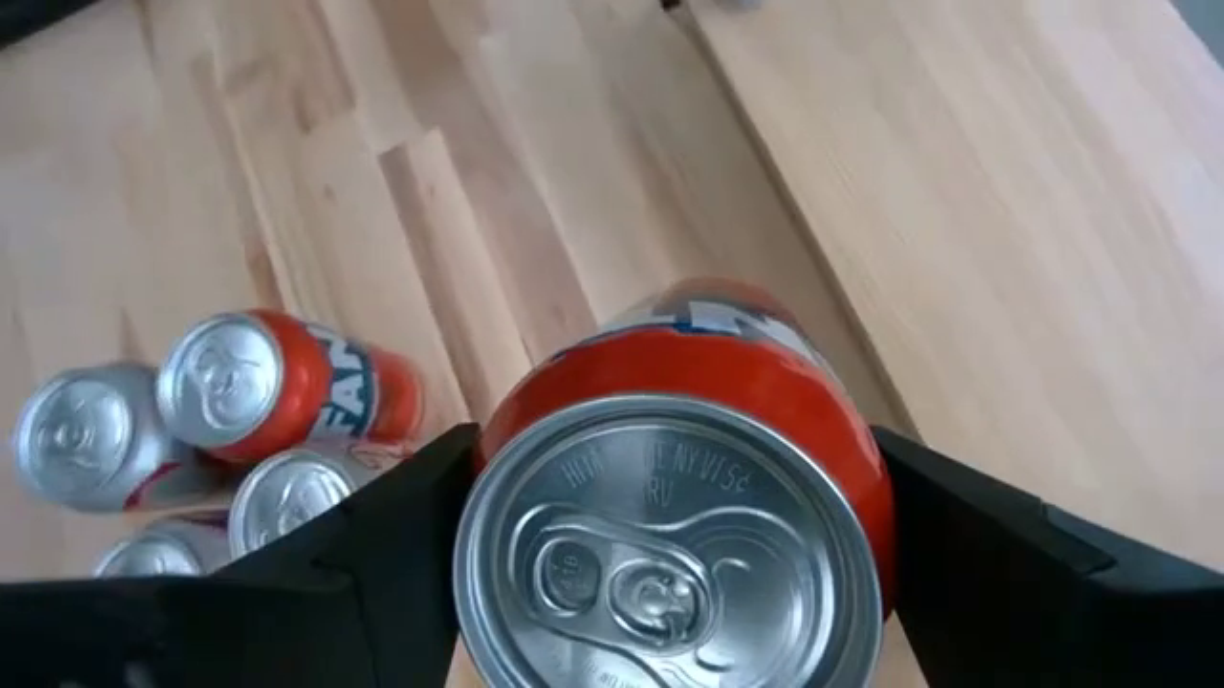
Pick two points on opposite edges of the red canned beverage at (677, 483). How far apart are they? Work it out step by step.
Actual size ≈ 5.3 cm
Edges: (477, 483), (888, 483)
Apparent size = 888 - 477 = 411 px
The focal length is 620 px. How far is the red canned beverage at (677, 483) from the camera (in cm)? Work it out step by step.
Depth = focal length × actual size / apparent size = 620 × 5.3 / 411 = 8.0 cm
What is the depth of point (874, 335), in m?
0.29
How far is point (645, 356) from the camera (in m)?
0.08
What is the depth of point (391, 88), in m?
0.40
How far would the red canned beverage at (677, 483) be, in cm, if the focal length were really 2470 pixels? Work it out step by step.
Depth = focal length × actual size / apparent size = 2470 × 5.3 / 411 = 31.9 cm
